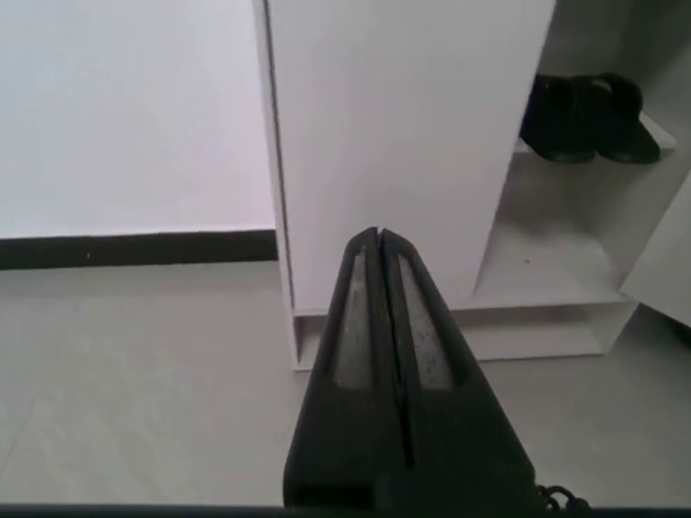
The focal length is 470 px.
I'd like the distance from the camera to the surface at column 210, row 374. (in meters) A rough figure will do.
The surface at column 210, row 374 sits 0.61 m from the camera.
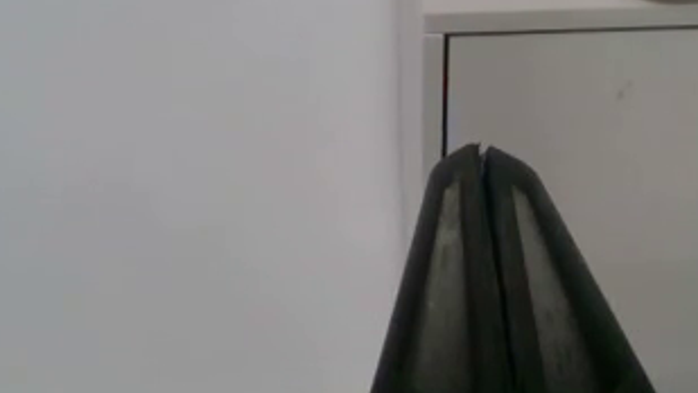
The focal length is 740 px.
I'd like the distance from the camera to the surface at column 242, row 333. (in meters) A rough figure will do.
The surface at column 242, row 333 sits 0.73 m from the camera.
